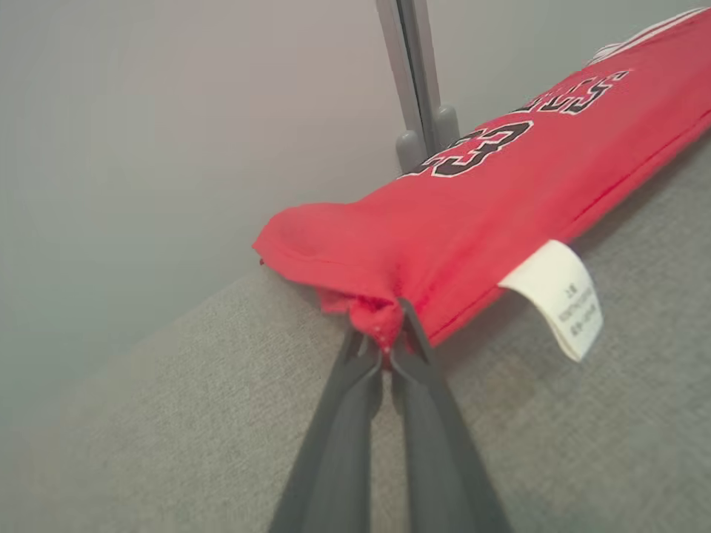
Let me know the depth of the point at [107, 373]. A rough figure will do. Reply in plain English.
The z-distance from the camera to the point at [107, 373] is 26 cm.
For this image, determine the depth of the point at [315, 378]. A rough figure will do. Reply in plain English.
Looking through the camera, the point at [315, 378] is about 18 cm away.
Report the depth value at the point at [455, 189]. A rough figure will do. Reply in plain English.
From the viewpoint of this photo, the point at [455, 189] is 17 cm away.
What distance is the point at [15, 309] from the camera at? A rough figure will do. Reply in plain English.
Relative to the camera, the point at [15, 309] sits at a depth of 43 cm.
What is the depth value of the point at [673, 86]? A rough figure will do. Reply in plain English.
From the lens, the point at [673, 86] is about 17 cm away.
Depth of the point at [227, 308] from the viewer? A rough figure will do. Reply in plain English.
The depth of the point at [227, 308] is 26 cm.
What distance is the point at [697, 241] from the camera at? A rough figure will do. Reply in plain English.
The camera is separated from the point at [697, 241] by 15 cm.
